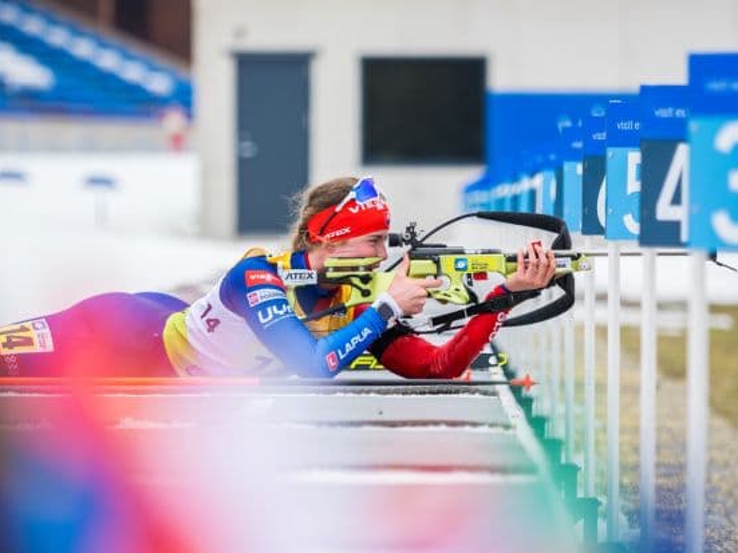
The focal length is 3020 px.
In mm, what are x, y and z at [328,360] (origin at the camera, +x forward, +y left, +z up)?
(8953, 119, -251)

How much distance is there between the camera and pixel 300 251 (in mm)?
9344

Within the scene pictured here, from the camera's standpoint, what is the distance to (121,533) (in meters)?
5.54

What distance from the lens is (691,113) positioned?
18.7ft

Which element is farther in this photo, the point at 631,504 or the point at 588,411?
the point at 631,504

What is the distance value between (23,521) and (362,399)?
3.16 metres

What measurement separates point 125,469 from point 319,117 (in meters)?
38.8

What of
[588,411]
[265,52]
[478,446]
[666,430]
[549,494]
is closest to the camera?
[549,494]

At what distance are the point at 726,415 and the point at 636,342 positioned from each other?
7.72 meters

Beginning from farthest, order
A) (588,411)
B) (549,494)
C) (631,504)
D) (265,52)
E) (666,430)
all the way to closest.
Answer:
(265,52)
(666,430)
(631,504)
(588,411)
(549,494)

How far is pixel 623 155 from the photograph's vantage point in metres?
7.89

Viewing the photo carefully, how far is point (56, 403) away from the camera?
650cm

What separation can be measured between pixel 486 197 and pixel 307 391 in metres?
11.8

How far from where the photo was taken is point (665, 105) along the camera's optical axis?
6.50 meters

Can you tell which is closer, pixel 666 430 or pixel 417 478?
pixel 417 478

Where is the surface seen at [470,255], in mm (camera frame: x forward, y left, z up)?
(8766, -296, 62)

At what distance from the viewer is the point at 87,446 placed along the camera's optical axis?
5.83 meters

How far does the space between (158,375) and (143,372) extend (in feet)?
0.29

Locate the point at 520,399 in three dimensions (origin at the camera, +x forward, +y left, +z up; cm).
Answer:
(1208, -61, -49)

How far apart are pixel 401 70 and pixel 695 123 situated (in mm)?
39044

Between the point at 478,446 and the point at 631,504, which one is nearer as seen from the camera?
the point at 478,446

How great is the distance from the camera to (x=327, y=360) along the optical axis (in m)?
8.95

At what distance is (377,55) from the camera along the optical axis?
4453 cm
